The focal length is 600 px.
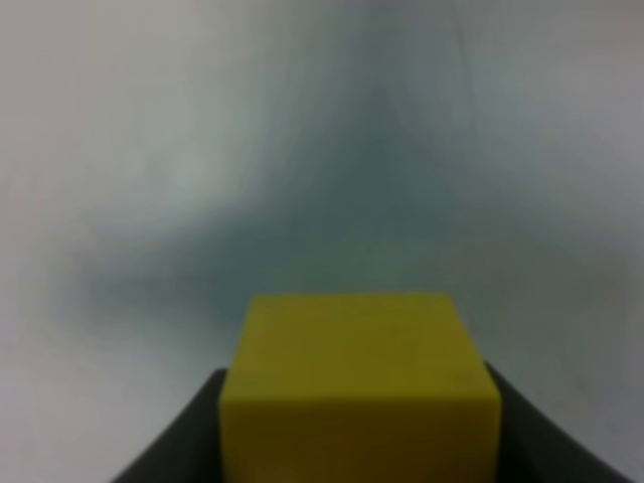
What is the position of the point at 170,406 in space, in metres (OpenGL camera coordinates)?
(-0.041, -0.044, -0.168)

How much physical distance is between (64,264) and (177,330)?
0.112 feet

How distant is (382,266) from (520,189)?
1.57 inches

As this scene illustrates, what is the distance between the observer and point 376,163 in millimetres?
154

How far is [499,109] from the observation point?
0.493 feet

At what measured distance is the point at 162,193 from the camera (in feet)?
0.52

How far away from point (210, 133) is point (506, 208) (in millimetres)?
78

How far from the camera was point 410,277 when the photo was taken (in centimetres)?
16.0

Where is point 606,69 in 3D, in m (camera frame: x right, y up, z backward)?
(0.069, 0.042, -0.147)

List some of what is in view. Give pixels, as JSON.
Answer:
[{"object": "yellow cube", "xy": [357, 387]}]

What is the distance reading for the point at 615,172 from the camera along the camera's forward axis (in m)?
0.15

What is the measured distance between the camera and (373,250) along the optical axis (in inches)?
6.27

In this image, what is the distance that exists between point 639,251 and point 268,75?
10.4 centimetres

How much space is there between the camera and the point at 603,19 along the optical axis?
14.4cm

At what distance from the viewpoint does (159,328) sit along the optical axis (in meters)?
0.16
